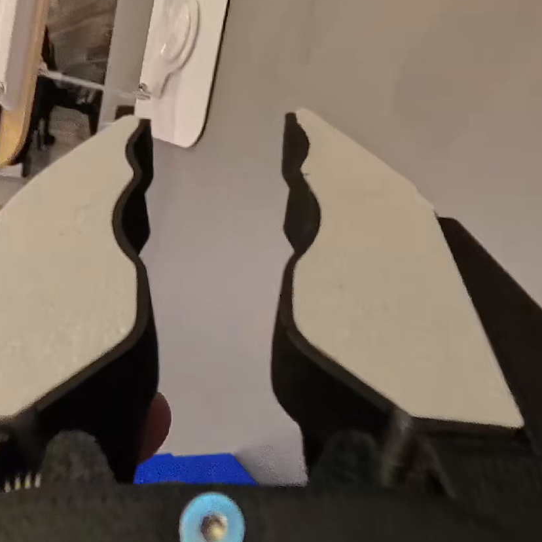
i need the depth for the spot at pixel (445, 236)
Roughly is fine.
9 centimetres
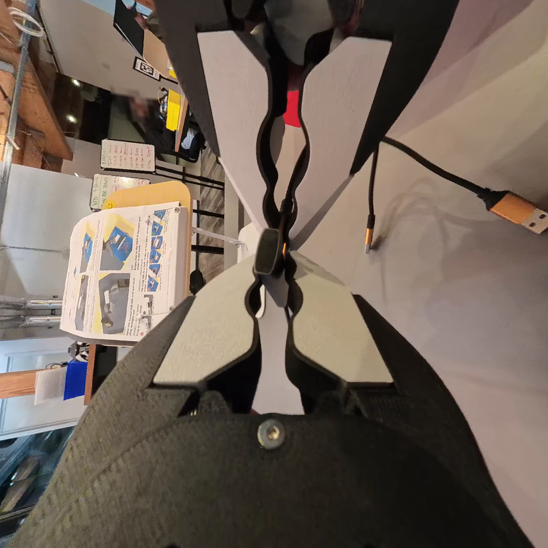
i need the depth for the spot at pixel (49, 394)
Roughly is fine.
129 centimetres
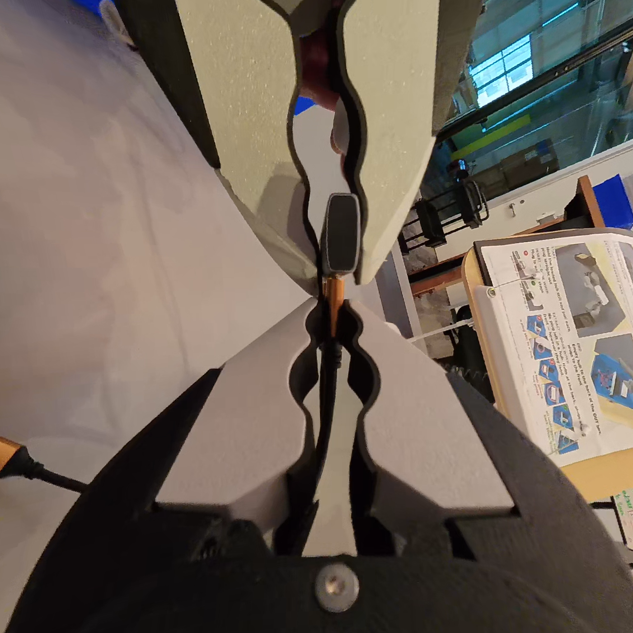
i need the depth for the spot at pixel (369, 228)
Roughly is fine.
12 centimetres
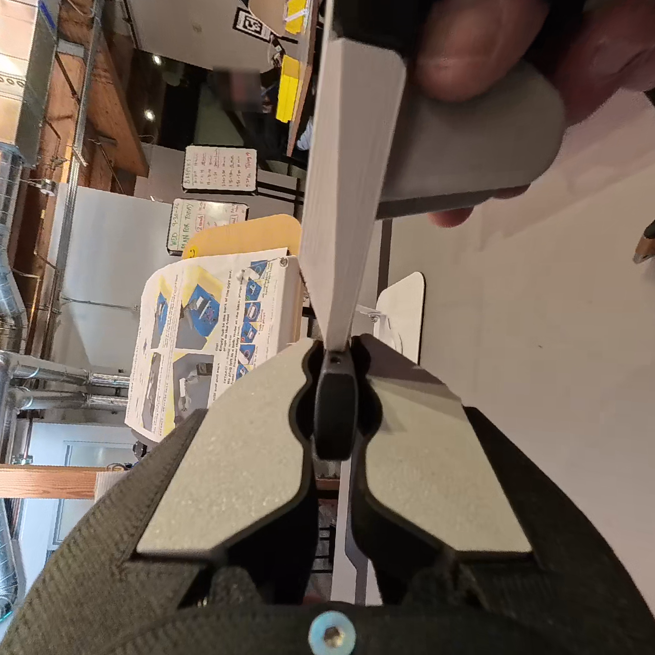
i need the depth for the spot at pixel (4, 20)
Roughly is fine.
324 centimetres
